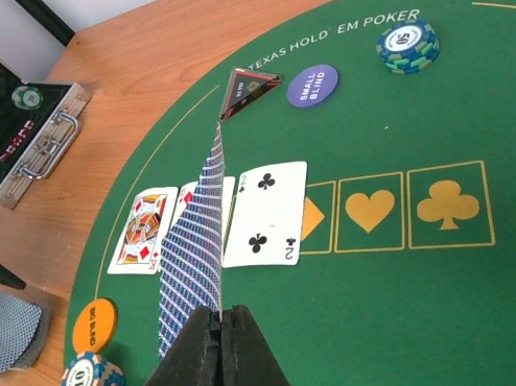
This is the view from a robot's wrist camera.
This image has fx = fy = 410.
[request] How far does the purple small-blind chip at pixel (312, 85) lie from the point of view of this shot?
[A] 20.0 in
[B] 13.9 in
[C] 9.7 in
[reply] [B] 13.9 in
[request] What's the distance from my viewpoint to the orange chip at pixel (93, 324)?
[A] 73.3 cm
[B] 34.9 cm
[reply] [B] 34.9 cm
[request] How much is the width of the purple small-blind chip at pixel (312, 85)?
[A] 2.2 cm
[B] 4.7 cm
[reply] [B] 4.7 cm
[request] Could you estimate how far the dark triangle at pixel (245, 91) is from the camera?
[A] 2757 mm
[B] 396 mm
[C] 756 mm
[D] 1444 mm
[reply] [B] 396 mm
